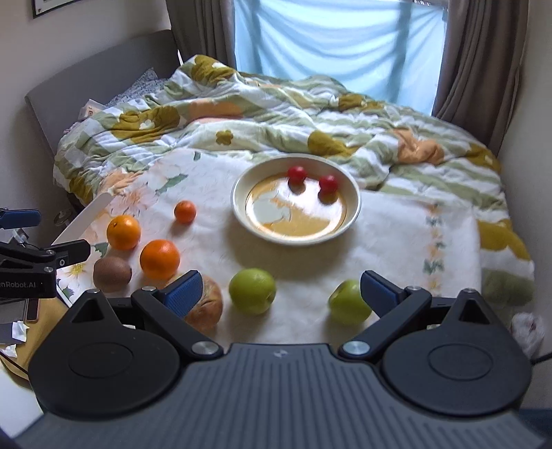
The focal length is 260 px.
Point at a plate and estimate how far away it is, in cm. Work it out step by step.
Position in the image: (280, 212)
Edges: (231, 200), (360, 200)
Apparent size = 360 - 231 = 129 px
True size ≈ 19.4 cm
Depth = focal length * true size / apparent size = 260 * 19.4 / 129 = 39.1 cm
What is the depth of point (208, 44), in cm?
134.7
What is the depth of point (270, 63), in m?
1.512
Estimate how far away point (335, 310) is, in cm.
26.8
